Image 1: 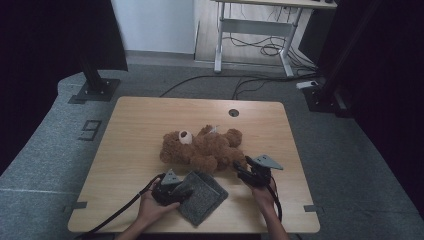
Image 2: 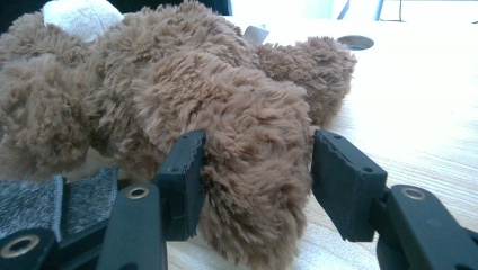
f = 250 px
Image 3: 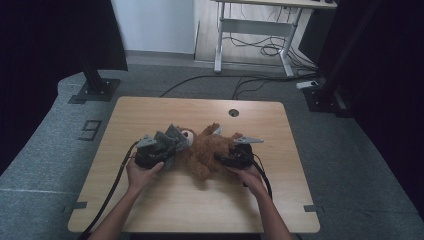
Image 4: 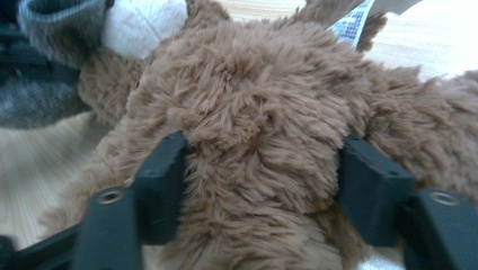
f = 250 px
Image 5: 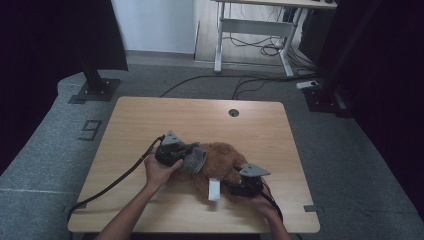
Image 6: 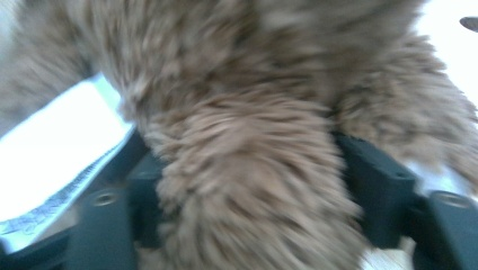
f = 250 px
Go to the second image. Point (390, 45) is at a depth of 317 millimetres.
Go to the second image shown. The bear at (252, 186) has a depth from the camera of 85 millimetres.
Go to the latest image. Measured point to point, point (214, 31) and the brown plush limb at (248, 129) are 32 millimetres apart.
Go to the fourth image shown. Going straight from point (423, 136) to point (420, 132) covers 2 millimetres.
